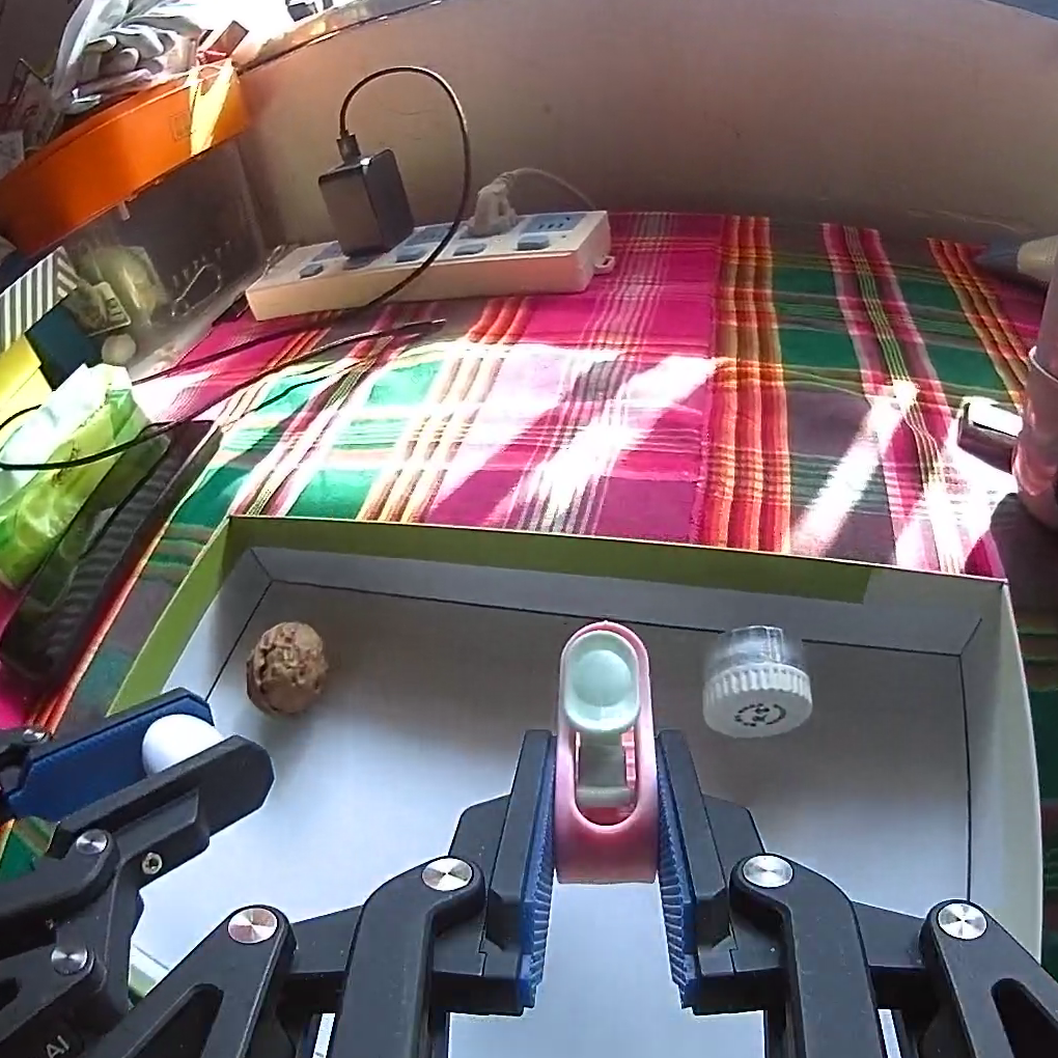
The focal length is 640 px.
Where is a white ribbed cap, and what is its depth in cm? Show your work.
Position in the image: (755, 681)
Edge pixels: (703, 699), (811, 699)
Size in the image = 811 - 703 = 108 px
Physical size ≈ 2.6 cm
Depth = focal length × physical size / size in the image = 640 × 2.6 / 108 = 15.4 cm
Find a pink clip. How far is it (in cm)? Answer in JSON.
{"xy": [605, 725], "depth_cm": 11.2}
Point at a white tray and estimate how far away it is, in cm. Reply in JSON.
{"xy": [1002, 725], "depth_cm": 12.8}
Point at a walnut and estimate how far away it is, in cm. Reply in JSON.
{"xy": [288, 668], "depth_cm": 16.5}
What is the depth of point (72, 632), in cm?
20.9
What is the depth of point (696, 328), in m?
0.292
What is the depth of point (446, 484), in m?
0.237
